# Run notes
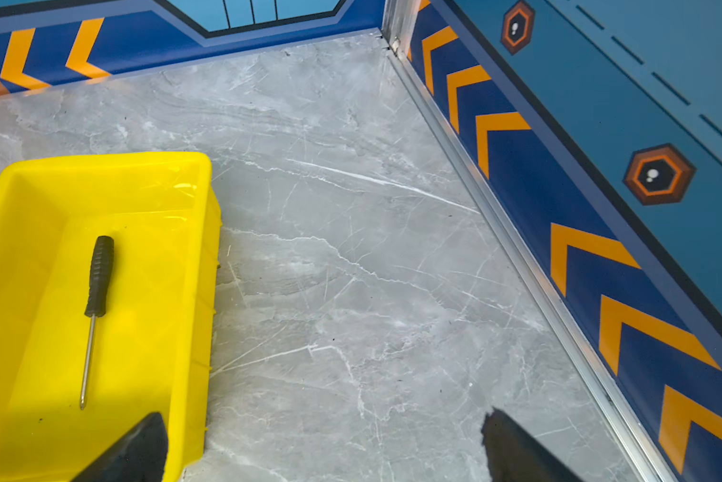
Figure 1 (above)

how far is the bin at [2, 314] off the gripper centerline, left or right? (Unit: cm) Probably 26.3 centimetres left.
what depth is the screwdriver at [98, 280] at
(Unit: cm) I'd say 29.1 centimetres.
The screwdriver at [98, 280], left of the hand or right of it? It's left for the screwdriver at [98, 280].
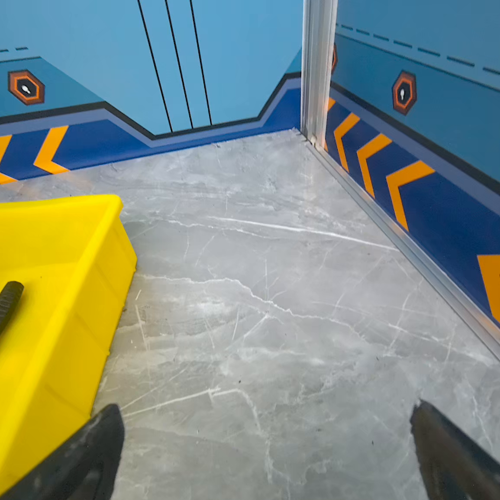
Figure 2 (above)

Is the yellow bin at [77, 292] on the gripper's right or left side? The answer is left.
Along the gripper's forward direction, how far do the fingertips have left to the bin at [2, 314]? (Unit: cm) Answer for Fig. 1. Around 14.3 centimetres forward.
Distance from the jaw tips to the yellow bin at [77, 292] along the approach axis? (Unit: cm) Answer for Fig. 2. I'd say 10.2 centimetres.
